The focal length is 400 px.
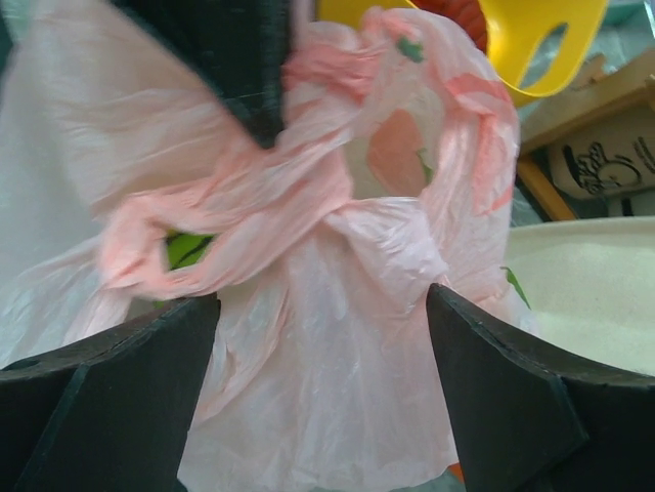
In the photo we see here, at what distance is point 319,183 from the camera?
0.400ft

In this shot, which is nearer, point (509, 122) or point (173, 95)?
point (173, 95)

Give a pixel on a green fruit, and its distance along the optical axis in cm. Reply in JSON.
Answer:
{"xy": [189, 248], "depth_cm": 13.7}

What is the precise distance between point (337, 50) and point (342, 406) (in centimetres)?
12.0

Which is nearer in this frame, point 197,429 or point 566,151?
point 197,429

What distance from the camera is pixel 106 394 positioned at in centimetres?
8.0

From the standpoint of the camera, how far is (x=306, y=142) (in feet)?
0.38

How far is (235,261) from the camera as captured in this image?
12.4 centimetres

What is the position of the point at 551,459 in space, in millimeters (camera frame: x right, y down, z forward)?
(36, 36, 66)

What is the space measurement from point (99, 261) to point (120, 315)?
1.8 centimetres

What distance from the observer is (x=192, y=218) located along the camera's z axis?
13.0 centimetres

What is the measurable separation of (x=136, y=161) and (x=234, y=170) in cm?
3.5

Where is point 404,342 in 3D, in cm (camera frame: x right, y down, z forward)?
(2.6, 3.6, 14.8)

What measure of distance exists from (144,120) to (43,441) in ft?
0.33

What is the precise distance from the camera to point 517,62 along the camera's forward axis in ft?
1.27

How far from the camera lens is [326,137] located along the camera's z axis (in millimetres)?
112

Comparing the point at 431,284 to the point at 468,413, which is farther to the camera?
the point at 431,284

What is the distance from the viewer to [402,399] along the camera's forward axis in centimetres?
15.3
